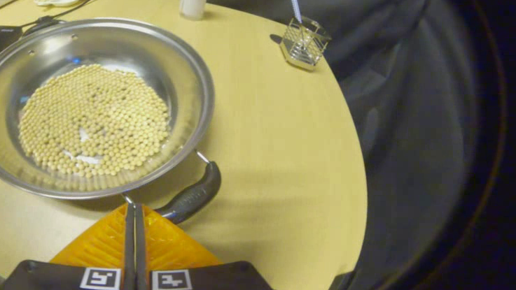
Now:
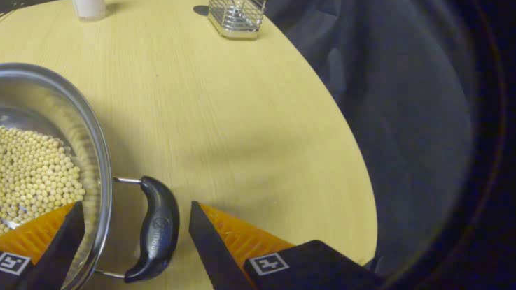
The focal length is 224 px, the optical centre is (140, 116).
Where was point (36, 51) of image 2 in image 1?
hidden
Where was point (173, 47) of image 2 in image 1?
[249, 57]
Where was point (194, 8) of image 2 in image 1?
[271, 35]
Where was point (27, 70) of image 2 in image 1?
[163, 34]
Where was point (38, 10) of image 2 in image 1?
out of view
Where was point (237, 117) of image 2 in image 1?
[281, 116]
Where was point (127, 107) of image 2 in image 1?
hidden
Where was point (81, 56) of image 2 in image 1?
hidden
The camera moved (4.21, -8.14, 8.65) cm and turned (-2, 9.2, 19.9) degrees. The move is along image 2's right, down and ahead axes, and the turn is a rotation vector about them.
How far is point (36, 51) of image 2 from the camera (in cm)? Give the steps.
Same point in image 1: hidden, so can't triangulate
Estimated depth ≈ 35.9 cm
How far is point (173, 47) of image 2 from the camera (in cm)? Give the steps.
Same point in image 1: (249, 57)
Lens distortion: too large to triangulate
Estimated depth ≈ 34.9 cm
